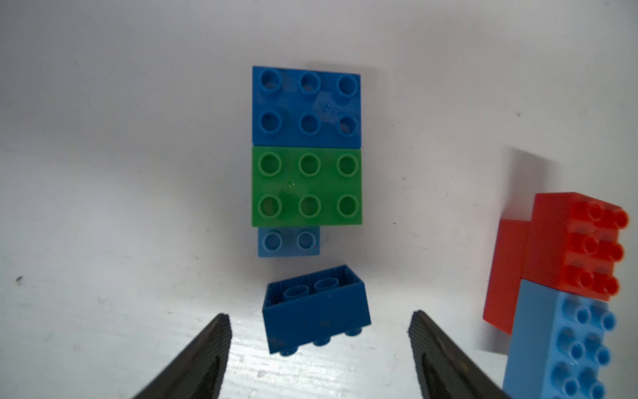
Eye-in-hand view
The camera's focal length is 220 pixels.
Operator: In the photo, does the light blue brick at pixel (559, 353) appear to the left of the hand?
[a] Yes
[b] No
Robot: b
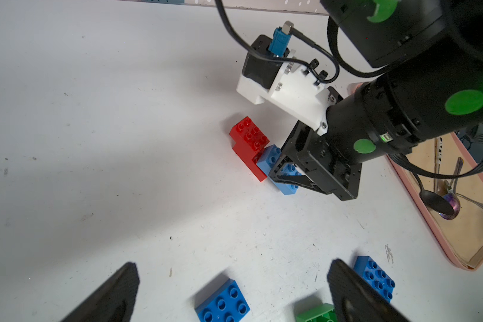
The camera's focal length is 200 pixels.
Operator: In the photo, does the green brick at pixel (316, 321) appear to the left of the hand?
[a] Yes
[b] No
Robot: b
